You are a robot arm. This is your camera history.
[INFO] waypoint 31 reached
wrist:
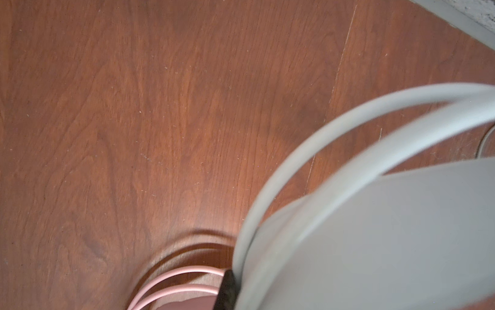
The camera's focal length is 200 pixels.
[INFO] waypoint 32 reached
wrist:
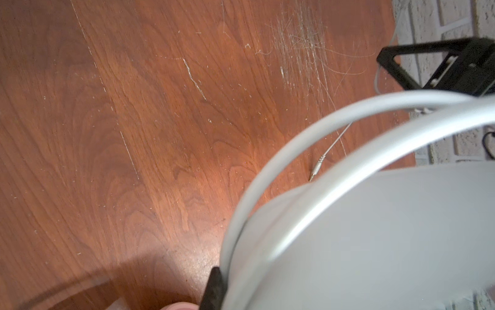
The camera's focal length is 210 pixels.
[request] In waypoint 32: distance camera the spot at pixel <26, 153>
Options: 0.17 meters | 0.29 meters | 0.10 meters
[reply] 0.17 meters
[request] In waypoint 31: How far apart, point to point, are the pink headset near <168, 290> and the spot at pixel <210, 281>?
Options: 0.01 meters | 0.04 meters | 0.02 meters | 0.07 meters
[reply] 0.07 meters
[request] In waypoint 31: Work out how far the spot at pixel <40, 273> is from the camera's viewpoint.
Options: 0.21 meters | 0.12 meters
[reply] 0.21 meters
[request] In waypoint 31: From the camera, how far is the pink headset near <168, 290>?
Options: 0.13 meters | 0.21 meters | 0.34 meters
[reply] 0.21 meters
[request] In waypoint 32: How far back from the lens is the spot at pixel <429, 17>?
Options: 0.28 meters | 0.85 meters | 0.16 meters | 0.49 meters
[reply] 0.49 meters
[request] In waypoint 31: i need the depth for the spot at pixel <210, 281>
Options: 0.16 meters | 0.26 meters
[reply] 0.26 meters
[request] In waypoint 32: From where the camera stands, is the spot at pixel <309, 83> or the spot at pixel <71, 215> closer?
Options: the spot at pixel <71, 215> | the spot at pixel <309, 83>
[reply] the spot at pixel <71, 215>
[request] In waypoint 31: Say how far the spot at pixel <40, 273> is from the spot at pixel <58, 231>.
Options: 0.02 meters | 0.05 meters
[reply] 0.05 meters
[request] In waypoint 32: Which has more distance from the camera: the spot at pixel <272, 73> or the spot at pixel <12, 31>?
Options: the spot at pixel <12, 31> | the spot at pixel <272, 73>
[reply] the spot at pixel <272, 73>
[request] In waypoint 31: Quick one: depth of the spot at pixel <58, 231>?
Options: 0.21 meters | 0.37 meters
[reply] 0.21 meters
